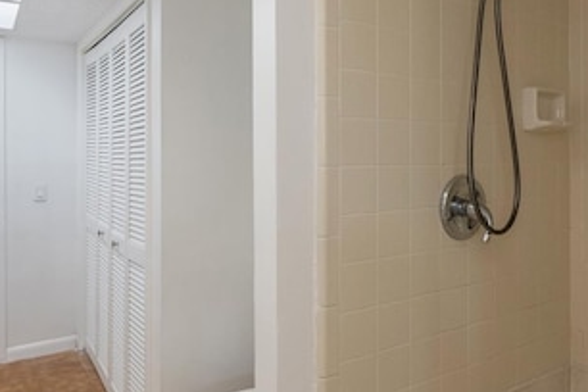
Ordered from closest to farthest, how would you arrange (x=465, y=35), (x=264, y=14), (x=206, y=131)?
(x=264, y=14), (x=465, y=35), (x=206, y=131)

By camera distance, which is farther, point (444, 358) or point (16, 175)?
point (16, 175)

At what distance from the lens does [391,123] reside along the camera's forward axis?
4.07 ft

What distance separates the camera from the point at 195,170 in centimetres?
205

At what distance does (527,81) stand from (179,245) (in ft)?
4.60

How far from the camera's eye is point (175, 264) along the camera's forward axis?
2.02m

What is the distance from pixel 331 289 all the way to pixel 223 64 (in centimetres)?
126

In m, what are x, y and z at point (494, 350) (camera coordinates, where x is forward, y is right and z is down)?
(1.51, 0.60, 0.45)

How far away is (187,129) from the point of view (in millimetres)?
2022

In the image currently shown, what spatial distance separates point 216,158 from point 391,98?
104 centimetres

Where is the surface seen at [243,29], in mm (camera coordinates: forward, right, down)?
(2132, -222, -736)

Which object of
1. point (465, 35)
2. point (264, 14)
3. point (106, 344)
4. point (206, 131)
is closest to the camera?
point (264, 14)

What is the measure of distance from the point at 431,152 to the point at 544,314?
29.8 inches

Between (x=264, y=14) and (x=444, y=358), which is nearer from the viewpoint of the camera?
(x=264, y=14)

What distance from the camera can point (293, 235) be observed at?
3.71 ft

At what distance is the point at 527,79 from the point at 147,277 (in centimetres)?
165

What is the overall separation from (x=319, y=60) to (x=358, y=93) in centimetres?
13

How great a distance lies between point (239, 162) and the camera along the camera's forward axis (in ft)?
7.04

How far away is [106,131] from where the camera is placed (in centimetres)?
278

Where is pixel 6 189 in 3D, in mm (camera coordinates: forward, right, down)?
(3259, -1857, -60)

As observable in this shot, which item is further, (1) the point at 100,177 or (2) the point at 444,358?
(1) the point at 100,177

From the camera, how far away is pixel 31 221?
11.0ft

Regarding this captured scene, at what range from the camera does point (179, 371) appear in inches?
81.6
